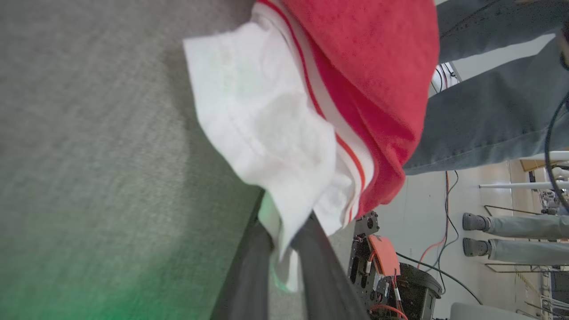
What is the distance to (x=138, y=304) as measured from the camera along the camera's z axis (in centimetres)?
7.3

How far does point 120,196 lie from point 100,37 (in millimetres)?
53

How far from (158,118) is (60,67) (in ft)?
0.100

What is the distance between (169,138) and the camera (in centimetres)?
8.1

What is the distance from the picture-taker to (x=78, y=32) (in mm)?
67

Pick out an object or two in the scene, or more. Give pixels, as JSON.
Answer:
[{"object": "white cloth", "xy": [266, 129]}]

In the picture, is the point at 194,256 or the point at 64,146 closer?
the point at 64,146

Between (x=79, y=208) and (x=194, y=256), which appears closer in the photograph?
(x=79, y=208)

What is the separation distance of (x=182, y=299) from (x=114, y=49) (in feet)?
0.303

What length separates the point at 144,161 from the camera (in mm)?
76

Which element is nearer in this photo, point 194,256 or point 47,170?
point 47,170

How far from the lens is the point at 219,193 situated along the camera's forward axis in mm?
91

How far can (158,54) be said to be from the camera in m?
0.081

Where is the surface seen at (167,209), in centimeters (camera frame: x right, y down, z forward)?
(-4.2, 2.0, 7.9)

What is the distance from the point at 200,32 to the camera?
91mm

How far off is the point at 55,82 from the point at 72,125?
13 mm

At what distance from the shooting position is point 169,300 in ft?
0.257

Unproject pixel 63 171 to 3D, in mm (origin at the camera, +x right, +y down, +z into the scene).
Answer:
(-65, 5, 62)
